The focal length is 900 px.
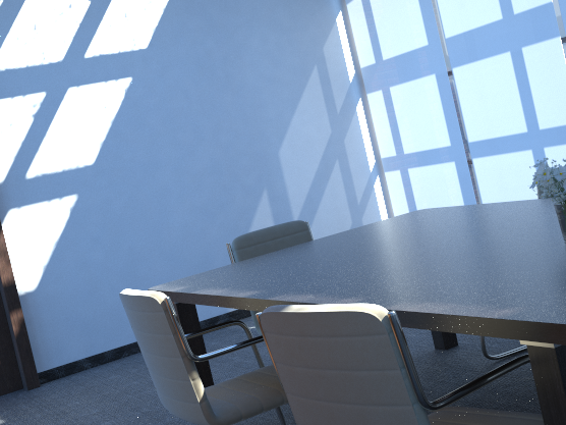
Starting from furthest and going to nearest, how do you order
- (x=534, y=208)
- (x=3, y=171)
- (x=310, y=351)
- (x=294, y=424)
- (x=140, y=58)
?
1. (x=140, y=58)
2. (x=3, y=171)
3. (x=294, y=424)
4. (x=534, y=208)
5. (x=310, y=351)

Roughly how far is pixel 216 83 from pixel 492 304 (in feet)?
18.8

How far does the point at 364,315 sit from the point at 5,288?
521 centimetres

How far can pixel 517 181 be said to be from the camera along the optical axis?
699cm

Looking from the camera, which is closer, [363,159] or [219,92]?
[219,92]

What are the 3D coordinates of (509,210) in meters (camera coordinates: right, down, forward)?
(1.10, -0.01, 4.39)

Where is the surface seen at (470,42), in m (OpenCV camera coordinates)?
(1.48, -1.34, 7.07)

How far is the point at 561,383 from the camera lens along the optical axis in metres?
2.23

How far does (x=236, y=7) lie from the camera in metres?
8.00

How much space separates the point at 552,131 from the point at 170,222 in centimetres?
317

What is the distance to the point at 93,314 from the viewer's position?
7.28 m

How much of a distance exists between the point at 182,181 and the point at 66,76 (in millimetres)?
1293

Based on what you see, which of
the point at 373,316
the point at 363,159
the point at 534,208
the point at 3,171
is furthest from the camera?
the point at 363,159

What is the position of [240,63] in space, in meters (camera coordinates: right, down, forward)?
(-0.38, -1.32, 7.99)

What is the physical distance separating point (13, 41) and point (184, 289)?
3713 mm

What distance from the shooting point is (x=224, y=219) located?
7.85 m

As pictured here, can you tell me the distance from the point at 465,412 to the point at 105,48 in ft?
17.6

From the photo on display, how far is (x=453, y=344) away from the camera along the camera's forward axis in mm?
5301

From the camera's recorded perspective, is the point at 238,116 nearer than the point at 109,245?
No

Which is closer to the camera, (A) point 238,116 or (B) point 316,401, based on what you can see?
(B) point 316,401

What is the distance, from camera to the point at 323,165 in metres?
8.34

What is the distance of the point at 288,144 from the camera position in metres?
8.18

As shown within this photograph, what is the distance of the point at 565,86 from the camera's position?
20.8 feet
